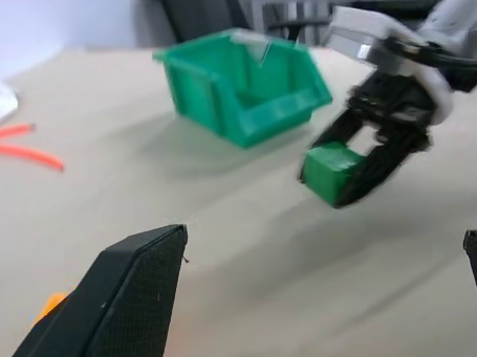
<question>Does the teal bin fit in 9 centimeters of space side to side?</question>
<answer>Nope.</answer>
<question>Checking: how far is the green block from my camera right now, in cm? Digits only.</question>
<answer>30.4</answer>
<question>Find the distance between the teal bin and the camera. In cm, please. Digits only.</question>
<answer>54.8</answer>
